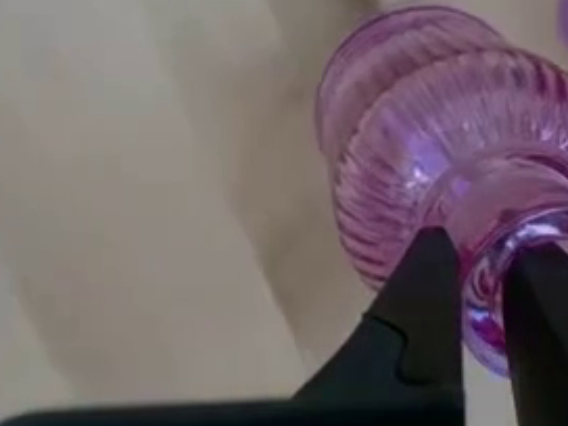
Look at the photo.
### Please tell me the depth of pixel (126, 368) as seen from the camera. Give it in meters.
I'd estimate 0.308 meters.

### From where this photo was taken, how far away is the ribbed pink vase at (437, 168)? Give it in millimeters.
It's 118 millimeters away.

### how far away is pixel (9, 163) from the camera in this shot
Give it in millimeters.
That's 287 millimeters.

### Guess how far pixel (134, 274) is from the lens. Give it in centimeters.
The depth is 29.9 centimeters.

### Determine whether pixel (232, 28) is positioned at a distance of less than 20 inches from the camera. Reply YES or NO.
YES.

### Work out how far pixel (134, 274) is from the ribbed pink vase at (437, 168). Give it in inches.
About 8.0 inches.

